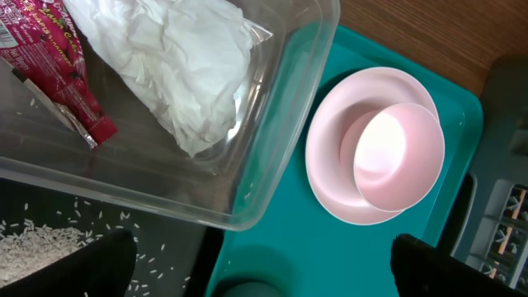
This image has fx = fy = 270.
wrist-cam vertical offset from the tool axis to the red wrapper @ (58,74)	3.5 cm up
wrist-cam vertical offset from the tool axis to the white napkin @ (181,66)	3.7 cm up
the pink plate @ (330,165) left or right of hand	Right
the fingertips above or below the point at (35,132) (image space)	Below
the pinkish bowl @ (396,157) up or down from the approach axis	Down
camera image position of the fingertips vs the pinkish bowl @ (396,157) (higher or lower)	Lower
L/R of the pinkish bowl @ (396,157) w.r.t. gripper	Right
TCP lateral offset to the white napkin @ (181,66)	6.8 cm to the left
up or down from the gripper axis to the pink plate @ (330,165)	Down
